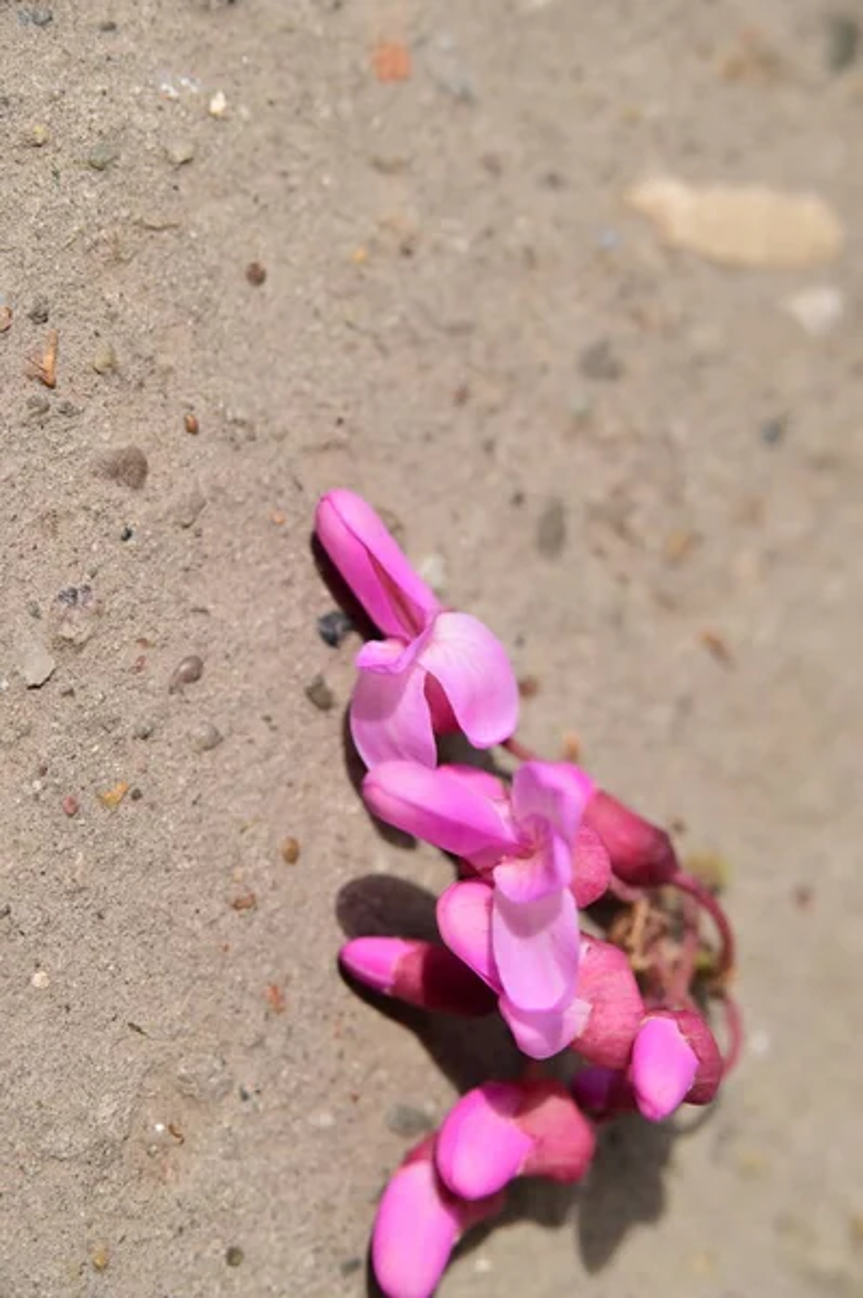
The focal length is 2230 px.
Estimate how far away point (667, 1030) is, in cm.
10.6
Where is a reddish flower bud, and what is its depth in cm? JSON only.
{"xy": [418, 974], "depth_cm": 11.0}
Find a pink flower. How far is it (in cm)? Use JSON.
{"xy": [513, 870], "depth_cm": 10.2}
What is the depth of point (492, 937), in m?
0.102
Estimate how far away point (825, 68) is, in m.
0.142
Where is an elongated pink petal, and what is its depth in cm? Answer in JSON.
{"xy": [437, 808], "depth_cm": 10.3}
